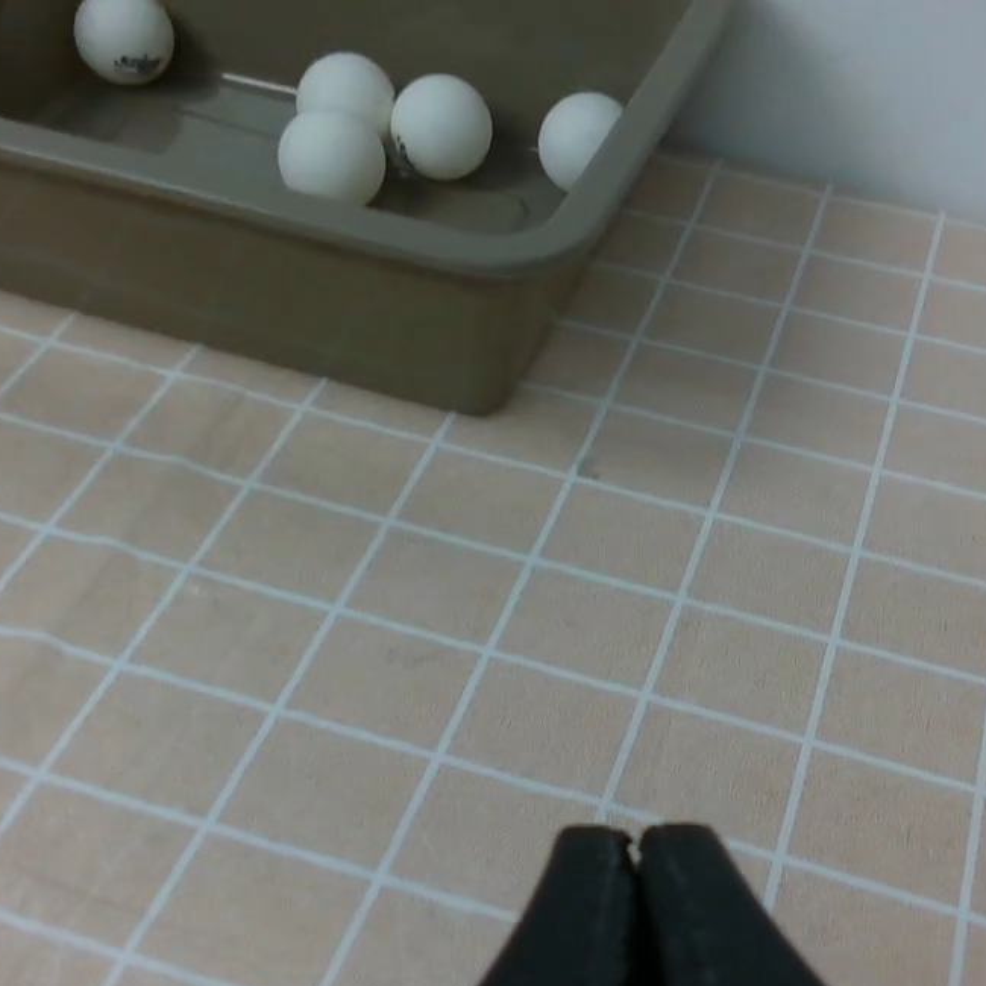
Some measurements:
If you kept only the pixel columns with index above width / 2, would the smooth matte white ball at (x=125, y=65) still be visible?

no

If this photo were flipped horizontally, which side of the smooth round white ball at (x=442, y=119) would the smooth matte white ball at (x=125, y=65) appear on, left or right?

right

